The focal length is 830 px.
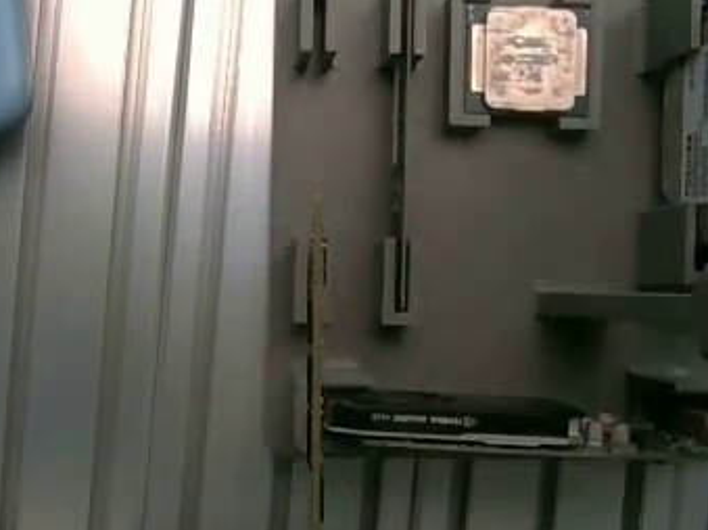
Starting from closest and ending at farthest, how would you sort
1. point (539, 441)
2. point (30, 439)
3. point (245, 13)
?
point (539, 441)
point (30, 439)
point (245, 13)

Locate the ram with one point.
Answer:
[316, 401]

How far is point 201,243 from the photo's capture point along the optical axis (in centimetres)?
35.5

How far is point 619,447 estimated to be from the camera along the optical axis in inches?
11.69

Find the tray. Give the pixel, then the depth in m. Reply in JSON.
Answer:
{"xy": [466, 234], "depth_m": 0.367}

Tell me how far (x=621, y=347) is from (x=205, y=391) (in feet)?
0.604

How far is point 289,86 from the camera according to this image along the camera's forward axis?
1.183 feet

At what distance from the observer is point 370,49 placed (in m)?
0.364

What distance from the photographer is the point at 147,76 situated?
0.355 metres

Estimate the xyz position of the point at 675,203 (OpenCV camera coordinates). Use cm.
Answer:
(13.3, -2.5, 36.2)

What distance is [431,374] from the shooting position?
1.183ft

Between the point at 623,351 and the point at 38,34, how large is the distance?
29.2cm

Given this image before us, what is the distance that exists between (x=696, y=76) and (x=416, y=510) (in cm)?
21.5

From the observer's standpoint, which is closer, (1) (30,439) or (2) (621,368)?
(1) (30,439)

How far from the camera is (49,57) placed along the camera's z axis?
349mm

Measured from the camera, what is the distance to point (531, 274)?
1.219 feet

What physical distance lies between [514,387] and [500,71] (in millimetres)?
135

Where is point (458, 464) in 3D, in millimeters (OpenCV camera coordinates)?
(46, 90, 372)

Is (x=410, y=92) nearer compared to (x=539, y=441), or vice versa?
(x=539, y=441)
